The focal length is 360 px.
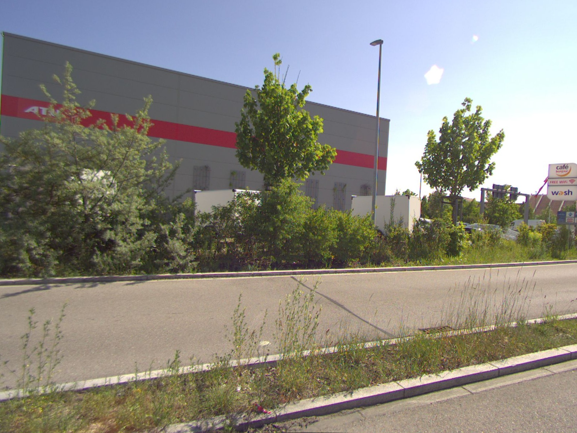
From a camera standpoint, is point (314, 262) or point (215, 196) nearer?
point (314, 262)

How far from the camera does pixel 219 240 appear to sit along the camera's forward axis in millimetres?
11301

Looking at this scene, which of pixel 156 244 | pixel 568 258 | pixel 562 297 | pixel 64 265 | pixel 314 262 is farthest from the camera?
pixel 568 258

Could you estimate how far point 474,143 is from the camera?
13.0 m

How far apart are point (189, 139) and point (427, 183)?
15.5m

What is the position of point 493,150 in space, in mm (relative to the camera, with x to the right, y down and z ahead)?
(6998, -2175, 11705)

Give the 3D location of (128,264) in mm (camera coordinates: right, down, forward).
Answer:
(-3174, 916, 7288)

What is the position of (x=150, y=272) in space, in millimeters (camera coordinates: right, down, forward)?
(-2817, 1101, 7455)

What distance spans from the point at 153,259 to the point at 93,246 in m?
2.16

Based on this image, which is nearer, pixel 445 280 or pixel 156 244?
pixel 445 280

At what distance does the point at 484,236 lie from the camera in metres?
13.3

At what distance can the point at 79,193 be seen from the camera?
23.5ft

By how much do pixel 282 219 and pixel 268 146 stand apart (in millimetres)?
2138

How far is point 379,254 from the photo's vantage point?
10.0 metres

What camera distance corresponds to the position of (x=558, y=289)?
699 centimetres

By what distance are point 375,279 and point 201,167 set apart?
59.3ft

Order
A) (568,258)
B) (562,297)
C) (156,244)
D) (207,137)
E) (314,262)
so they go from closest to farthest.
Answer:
(562,297), (156,244), (314,262), (568,258), (207,137)

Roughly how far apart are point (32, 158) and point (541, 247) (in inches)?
606

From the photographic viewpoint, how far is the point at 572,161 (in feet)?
56.4

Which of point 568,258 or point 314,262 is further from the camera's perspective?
point 568,258

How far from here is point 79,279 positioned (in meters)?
6.53

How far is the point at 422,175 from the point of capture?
1363 cm

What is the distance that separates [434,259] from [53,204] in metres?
9.56
